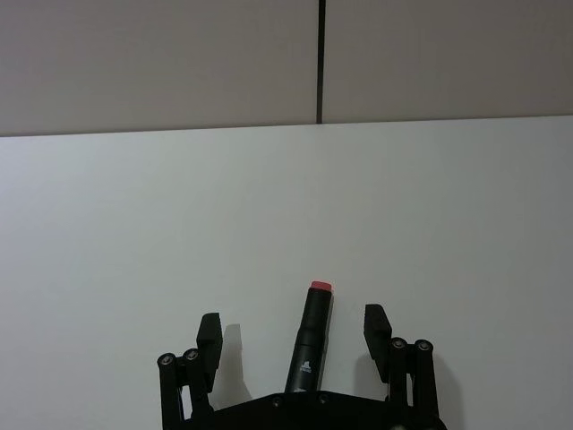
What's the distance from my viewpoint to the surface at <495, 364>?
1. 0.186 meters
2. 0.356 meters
1.
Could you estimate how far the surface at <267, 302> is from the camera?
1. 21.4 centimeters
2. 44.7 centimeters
1.
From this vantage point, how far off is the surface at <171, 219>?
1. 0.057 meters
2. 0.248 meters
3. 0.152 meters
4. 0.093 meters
2.
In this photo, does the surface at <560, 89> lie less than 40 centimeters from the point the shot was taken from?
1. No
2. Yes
2.
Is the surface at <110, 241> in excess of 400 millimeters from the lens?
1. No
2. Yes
1.
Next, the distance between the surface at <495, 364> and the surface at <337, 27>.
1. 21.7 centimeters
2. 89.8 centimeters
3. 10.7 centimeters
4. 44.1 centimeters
1.
